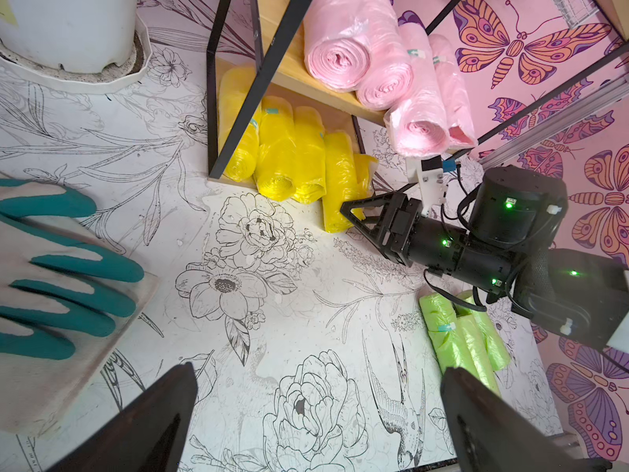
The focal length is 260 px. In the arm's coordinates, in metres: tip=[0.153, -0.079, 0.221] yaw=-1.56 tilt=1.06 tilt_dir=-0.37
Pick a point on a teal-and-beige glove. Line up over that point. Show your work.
Teal-and-beige glove: pixel (38, 277)
Going straight down, the gripper lands at: (196, 379)
Error right in the image ≈ -0.128 m
Error up in the image ≈ 0.062 m
Image right, in the arm's axes = (cos(yaw), sin(yaw)) = (cos(-1.56), sin(-1.56)) = (0.011, -1.000)
Image up, in the arm's axes = (-sin(yaw), cos(yaw)) = (1.000, 0.011)
Move = error right × image right + error up × image up = -0.128 × (0.011, -1.000) + 0.062 × (1.000, 0.011) = (0.061, 0.129) m
Target = tip + move = (0.153, -0.079) + (0.061, 0.129) = (0.214, 0.050) m
Length of the move = √(0.061² + 0.129²) = 0.143 m
Lined up before moving (within 0.02 m)? 0.143 ≥ 0.02, so no
